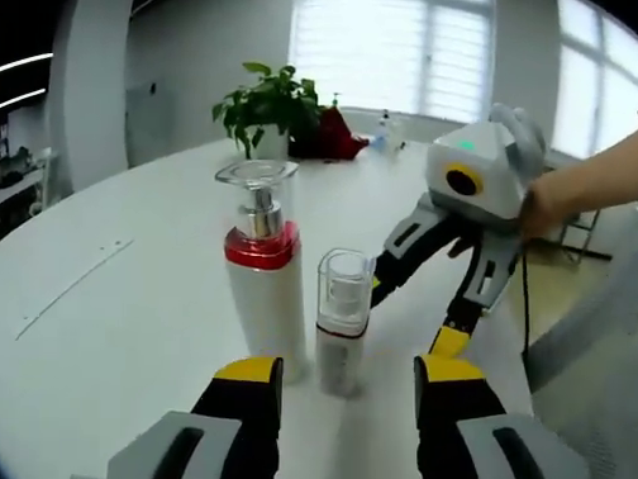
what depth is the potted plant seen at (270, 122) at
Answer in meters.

approx. 0.76 meters

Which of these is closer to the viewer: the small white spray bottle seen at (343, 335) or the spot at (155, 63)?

the small white spray bottle seen at (343, 335)

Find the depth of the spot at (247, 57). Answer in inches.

approx. 83 inches

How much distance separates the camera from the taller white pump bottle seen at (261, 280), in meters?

approx. 0.14 meters

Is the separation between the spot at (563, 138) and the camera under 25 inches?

no

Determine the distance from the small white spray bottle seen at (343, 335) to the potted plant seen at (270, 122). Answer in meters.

approx. 0.76 meters

